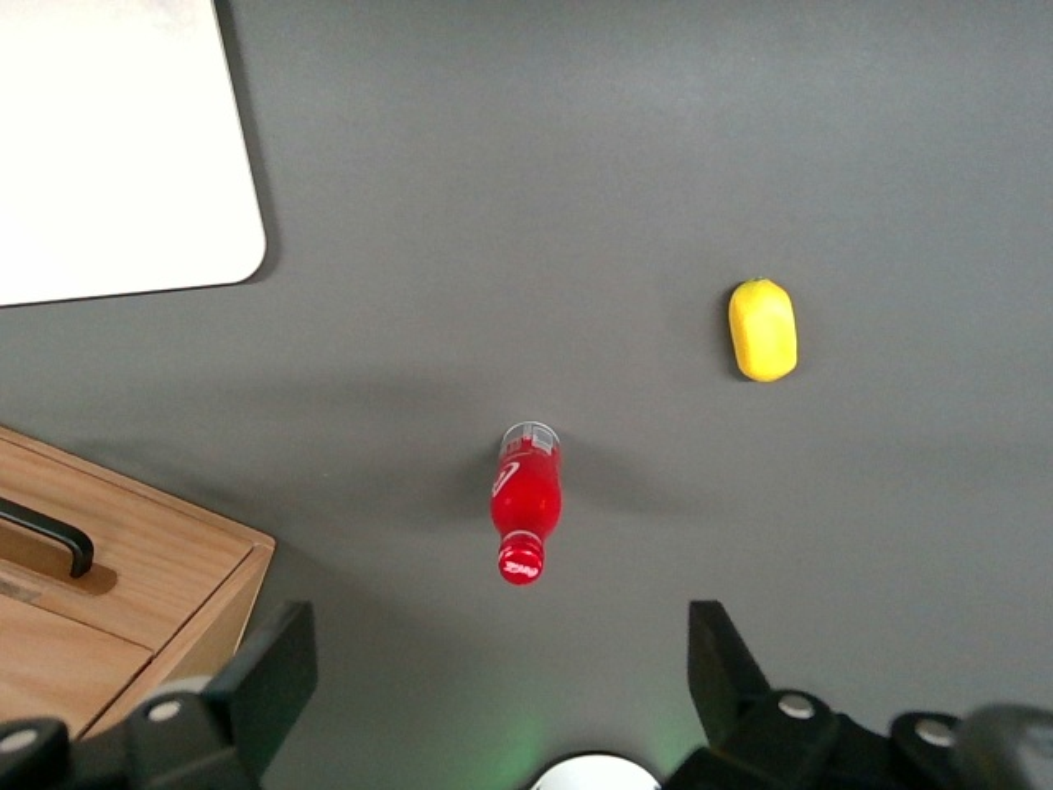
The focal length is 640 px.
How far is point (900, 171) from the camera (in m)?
0.489
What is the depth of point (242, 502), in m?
0.589
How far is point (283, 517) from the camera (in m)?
0.592
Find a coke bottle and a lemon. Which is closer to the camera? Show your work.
Coke bottle: pixel (528, 501), depth: about 43.6 cm
Lemon: pixel (760, 328), depth: about 48.2 cm
Compare the depths: 43.6 < 48.2
Answer: coke bottle
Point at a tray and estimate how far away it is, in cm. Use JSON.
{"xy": [115, 150], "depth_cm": 49.2}
